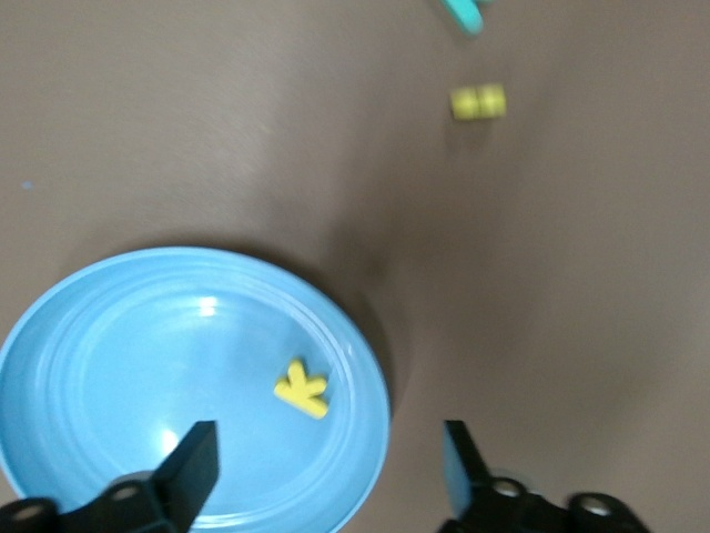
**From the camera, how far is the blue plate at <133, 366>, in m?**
The camera is 0.23 metres from the blue plate at <133, 366>.

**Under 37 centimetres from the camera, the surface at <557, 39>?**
Yes

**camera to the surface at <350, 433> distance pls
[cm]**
Roughly 24 centimetres.

